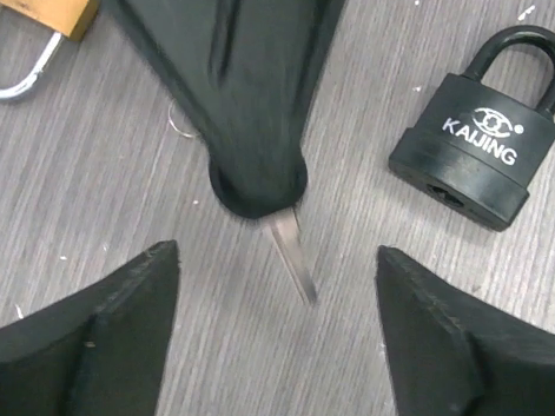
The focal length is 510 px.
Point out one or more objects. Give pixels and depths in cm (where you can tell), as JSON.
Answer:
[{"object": "black padlock", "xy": [481, 145], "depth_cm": 20.5}, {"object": "key", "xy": [292, 251]}]

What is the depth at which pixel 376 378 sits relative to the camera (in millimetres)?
228

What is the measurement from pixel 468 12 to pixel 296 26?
16.2 centimetres

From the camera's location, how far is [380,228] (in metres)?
0.236

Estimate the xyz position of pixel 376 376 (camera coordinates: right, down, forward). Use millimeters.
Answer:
(44, 75, 228)

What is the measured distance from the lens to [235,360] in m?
0.243

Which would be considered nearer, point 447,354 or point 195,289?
point 447,354

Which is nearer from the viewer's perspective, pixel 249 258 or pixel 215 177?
pixel 215 177

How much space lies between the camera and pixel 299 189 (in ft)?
0.459

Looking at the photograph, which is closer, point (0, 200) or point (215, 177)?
point (215, 177)

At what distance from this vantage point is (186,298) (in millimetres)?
252

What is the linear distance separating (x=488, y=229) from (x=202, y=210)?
0.136m

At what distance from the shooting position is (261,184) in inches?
5.24

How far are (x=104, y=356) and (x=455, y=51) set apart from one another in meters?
0.214

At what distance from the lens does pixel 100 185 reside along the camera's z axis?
0.891ft

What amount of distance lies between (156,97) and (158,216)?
0.211 feet

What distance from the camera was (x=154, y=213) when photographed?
0.262 metres

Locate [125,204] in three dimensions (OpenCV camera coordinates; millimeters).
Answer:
(-79, -2, 267)
